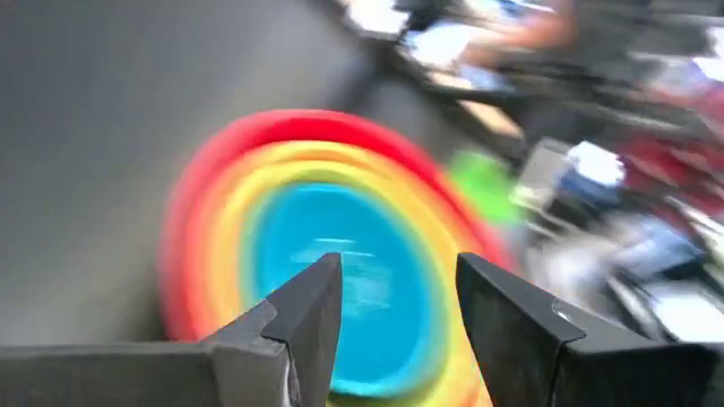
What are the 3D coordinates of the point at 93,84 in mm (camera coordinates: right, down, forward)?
(-218, -99, 290)

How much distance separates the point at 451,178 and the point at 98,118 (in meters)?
0.484

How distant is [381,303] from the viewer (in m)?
0.277

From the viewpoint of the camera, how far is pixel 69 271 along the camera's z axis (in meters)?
0.221

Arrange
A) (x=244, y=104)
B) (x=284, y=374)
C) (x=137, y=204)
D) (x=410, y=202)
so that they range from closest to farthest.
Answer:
(x=284, y=374), (x=137, y=204), (x=410, y=202), (x=244, y=104)

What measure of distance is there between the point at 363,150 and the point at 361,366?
0.159 metres

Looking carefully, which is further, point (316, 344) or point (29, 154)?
point (29, 154)

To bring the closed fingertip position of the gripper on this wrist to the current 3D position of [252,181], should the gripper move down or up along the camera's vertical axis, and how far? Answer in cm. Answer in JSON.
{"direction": "up", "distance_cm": 3.5}

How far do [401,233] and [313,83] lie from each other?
0.281m

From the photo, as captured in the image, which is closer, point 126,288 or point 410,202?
point 126,288

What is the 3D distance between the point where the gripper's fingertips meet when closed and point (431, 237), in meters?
0.212

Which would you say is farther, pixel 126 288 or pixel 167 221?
pixel 167 221

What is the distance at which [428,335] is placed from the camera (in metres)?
0.273

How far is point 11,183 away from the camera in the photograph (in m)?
0.224

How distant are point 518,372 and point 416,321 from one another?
0.213 metres

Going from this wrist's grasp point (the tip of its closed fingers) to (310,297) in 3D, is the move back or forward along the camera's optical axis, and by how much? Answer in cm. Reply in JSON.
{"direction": "back", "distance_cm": 3.3}

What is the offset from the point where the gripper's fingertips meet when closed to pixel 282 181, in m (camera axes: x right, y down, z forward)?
(-0.066, -0.037, 0.138)

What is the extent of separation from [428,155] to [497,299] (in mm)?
534

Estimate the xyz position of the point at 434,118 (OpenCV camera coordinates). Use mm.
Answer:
(132, -170, 694)

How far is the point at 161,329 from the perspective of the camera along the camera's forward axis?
236mm

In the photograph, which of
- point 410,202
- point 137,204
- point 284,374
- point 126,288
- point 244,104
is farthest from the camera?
point 244,104

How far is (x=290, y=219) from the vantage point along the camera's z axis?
0.819ft

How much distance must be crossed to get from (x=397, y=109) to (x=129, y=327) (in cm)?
49.3

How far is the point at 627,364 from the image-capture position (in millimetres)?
45

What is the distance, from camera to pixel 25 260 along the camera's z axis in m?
0.210

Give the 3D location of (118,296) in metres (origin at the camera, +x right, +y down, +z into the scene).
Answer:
(-0.157, 0.057, 0.231)

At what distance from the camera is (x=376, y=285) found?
282mm
